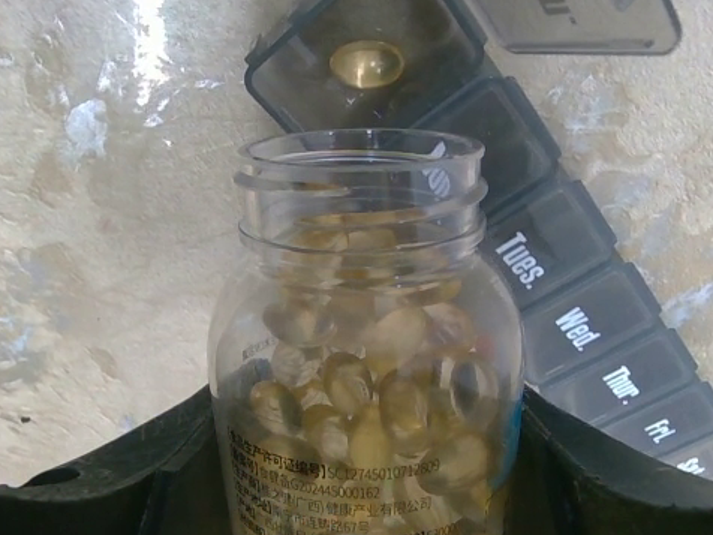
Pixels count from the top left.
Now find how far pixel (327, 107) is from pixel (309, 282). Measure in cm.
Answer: 4.2 centimetres
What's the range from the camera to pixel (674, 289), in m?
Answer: 0.171 metres
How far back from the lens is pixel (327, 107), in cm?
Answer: 11.5 centimetres
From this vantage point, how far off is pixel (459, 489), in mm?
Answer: 90 millimetres
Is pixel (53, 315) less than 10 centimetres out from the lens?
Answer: no
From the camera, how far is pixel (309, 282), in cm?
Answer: 9.0 centimetres
